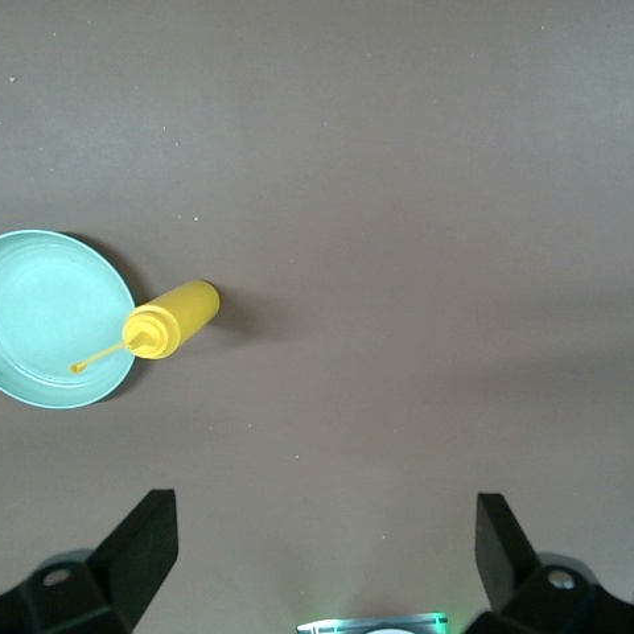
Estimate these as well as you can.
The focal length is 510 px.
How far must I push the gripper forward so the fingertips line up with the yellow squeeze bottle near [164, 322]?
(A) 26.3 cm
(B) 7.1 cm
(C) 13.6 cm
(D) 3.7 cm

(A)

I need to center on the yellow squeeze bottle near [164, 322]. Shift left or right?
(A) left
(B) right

(A)

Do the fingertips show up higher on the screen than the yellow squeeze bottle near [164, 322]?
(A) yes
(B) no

(B)

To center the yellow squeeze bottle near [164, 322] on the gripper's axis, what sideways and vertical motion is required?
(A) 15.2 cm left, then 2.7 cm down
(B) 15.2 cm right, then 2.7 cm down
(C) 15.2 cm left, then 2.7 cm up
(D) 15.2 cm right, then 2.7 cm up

(C)

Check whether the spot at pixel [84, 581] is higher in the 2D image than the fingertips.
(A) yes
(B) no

(B)

